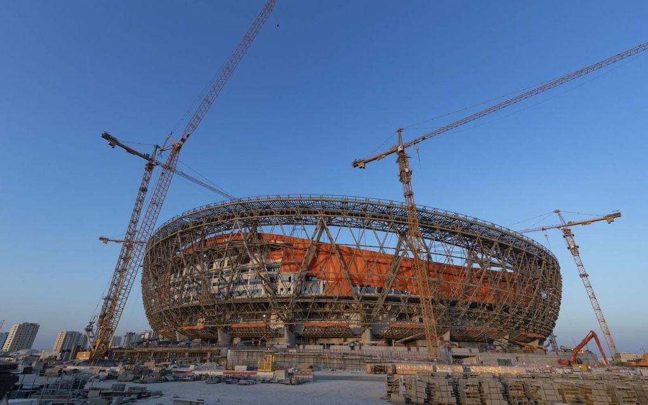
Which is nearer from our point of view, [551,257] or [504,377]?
[504,377]

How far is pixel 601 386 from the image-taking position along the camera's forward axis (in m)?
13.6

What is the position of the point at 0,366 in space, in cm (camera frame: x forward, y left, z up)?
(662, 664, -337)

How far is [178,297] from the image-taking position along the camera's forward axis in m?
49.2

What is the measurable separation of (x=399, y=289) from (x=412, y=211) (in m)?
11.2

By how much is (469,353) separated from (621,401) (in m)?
31.4

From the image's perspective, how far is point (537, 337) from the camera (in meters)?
56.7

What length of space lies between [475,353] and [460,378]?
30809 mm

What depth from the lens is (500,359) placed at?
131ft

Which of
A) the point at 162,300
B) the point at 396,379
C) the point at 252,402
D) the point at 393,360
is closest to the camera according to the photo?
the point at 252,402

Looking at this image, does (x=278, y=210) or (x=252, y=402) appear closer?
(x=252, y=402)

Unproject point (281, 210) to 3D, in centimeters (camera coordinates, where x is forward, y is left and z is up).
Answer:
(4578, 600, -117)

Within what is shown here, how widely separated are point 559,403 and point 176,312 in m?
50.2

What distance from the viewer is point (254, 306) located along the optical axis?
44.3 m

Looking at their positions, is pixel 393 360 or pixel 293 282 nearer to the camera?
pixel 393 360

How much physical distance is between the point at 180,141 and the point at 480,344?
64085mm

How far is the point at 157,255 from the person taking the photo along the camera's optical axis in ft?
180

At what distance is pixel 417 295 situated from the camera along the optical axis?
44969 mm

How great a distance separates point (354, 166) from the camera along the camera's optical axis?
64562 mm

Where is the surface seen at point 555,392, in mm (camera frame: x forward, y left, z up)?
(12922, -9279, -7611)

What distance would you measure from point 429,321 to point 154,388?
1368 inches

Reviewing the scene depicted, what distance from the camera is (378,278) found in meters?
44.4

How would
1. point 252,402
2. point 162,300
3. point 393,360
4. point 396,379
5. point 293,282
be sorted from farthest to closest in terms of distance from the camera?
point 162,300, point 293,282, point 393,360, point 396,379, point 252,402
